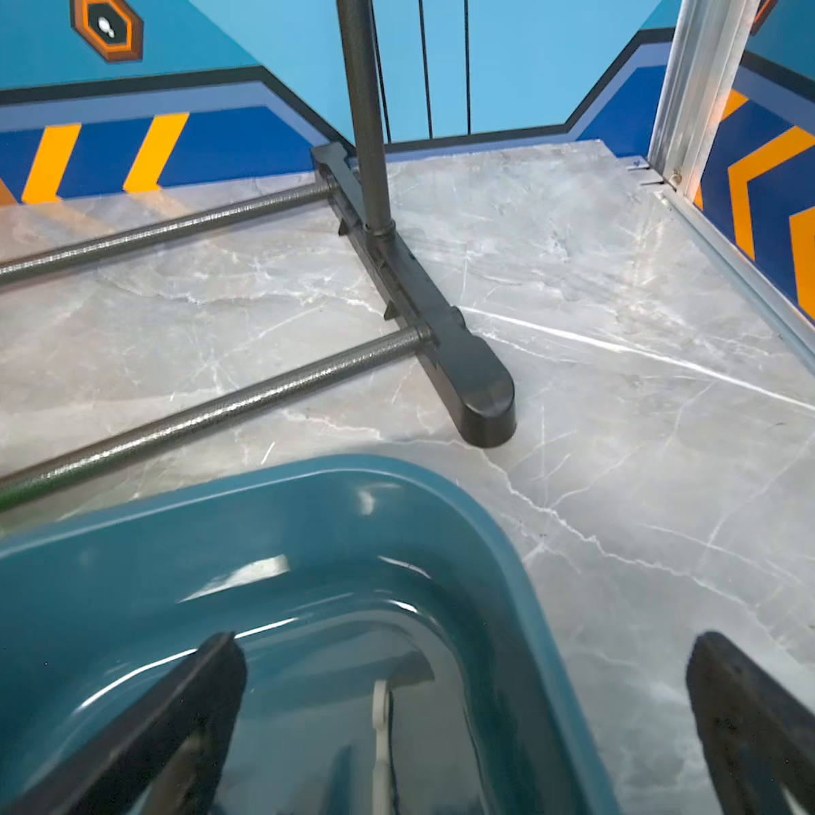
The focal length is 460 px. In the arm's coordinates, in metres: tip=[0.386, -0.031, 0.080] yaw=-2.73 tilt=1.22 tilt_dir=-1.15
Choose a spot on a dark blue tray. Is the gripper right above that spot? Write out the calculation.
Dark blue tray: pixel (363, 575)
Spot straight below the gripper: (475, 720)
Error right in the image ≈ -0.037 m
Error up in the image ≈ 0.038 m
Image right, in the arm's axes = (cos(yaw), sin(yaw)) = (cos(-2.73), sin(-2.73)) = (-0.916, -0.400)
Image up, in the arm's axes = (-sin(yaw), cos(yaw)) = (0.400, -0.916)
Move = error right × image right + error up × image up = -0.037 × (-0.916, -0.400) + 0.038 × (0.400, -0.916) = (0.049, -0.020) m
New position = tip + move = (0.386, -0.031) + (0.049, -0.020) = (0.435, -0.051) m
Length of the move = √(0.049² + (-0.020)²) = 0.053 m
Lined up (within 0.02 m)? 0.053 ≥ 0.02, so no
